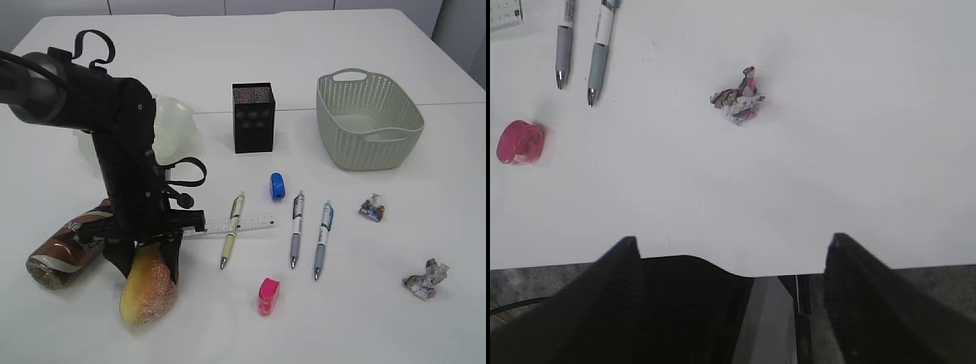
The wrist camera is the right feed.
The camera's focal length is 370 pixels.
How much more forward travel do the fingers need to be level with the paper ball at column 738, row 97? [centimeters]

16.8 cm.

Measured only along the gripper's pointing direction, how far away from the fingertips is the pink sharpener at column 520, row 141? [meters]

0.218 m.

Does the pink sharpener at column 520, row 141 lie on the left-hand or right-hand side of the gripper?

Left.

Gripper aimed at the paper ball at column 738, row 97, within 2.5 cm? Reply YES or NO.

YES.

